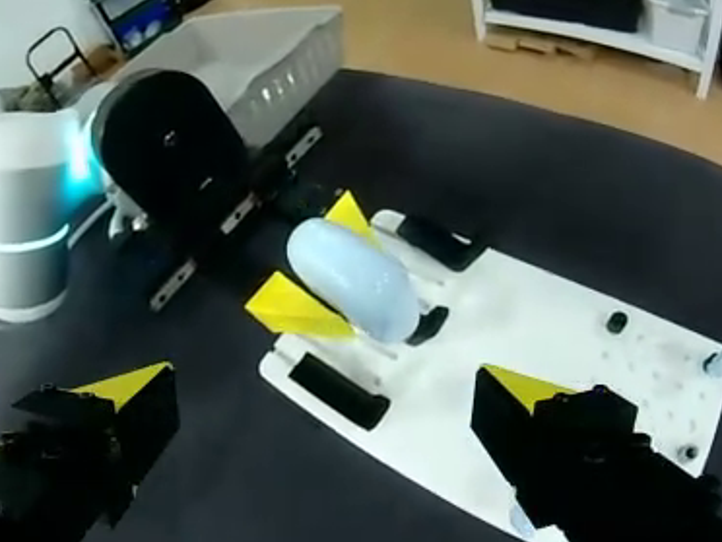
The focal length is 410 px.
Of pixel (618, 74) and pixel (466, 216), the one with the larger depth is pixel (618, 74).
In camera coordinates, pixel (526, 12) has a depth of 153.9 cm.
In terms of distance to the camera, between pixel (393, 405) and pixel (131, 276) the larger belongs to pixel (131, 276).
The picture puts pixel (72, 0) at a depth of 270.9 cm.
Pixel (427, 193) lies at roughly 33.2 cm from the camera.
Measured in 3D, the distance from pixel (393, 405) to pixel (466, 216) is 15.4 cm.
